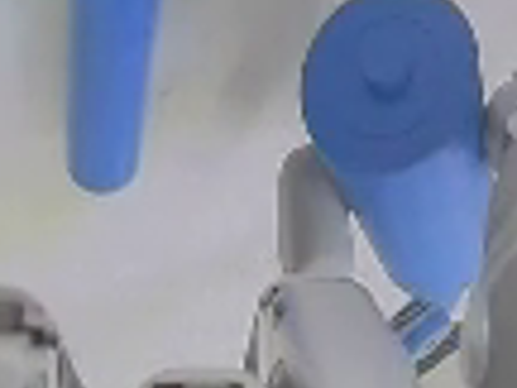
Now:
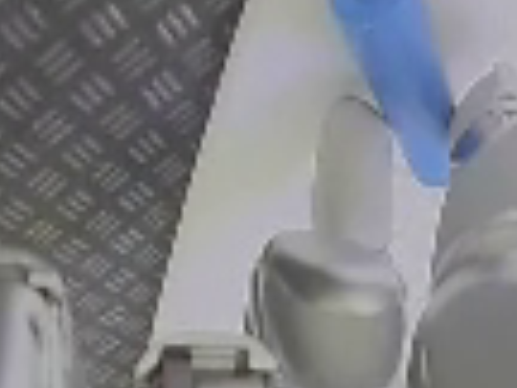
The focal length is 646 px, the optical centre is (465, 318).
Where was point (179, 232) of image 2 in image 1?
out of view
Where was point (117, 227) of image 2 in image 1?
out of view
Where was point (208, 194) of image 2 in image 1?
out of view
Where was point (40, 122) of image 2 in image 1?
out of view
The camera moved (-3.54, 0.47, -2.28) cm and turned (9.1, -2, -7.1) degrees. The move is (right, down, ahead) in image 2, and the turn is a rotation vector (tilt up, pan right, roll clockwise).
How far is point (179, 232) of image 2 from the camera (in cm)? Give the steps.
In image 1: out of view, so can't triangulate
Estimated depth: about 13.1 cm
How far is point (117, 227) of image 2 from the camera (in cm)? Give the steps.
In image 1: out of view, so can't triangulate
Estimated depth: about 12.2 cm
